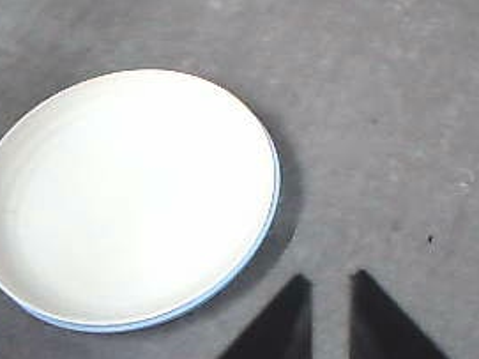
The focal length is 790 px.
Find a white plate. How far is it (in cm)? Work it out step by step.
Position in the image: (126, 198)
Opposite edges: (4, 291), (248, 108)
Size in pixels = √((248 - 4)² + (291 - 108)²) = 305 px
True size ≈ 19.9 cm
Depth = focal length · true size / size in pixels = 790 · 19.9 / 305 = 51.5 cm
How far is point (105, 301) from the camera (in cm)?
50.5
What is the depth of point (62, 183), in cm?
57.0
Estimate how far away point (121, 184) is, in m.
0.563
